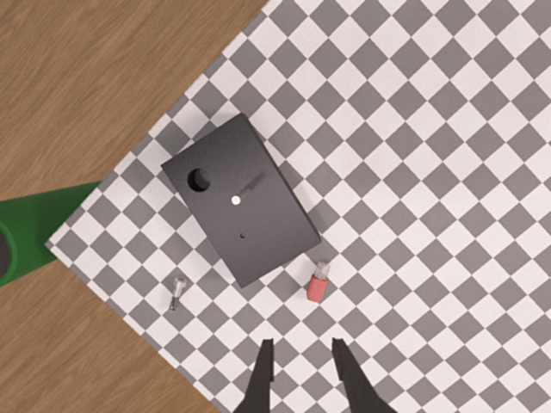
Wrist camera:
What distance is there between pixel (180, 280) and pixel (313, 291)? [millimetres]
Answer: 137 mm
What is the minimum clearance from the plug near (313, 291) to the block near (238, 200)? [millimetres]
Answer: 22 mm
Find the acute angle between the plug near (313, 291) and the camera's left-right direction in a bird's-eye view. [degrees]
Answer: 73°
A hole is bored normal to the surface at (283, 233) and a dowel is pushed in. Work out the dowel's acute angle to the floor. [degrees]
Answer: 90°
